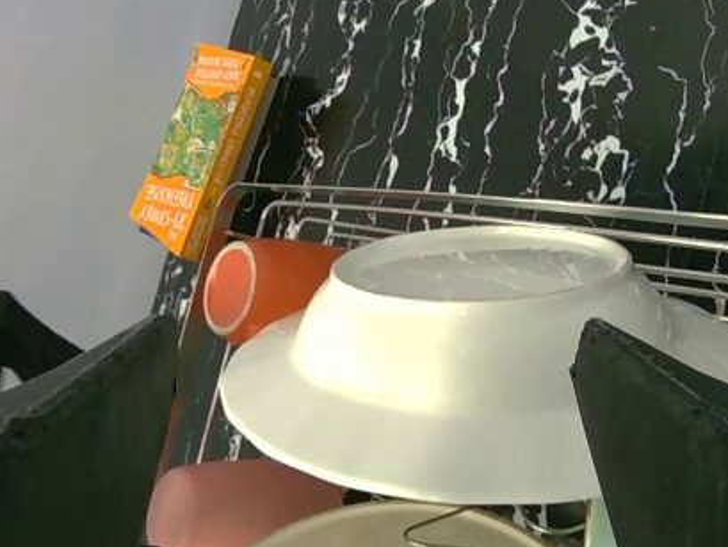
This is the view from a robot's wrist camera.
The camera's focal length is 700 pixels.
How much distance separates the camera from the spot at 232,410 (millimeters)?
244
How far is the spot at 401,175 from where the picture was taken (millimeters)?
527
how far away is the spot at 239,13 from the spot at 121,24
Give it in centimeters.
13.3
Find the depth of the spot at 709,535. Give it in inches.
3.5
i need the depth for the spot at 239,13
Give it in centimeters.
79.9
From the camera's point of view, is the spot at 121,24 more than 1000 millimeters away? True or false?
false
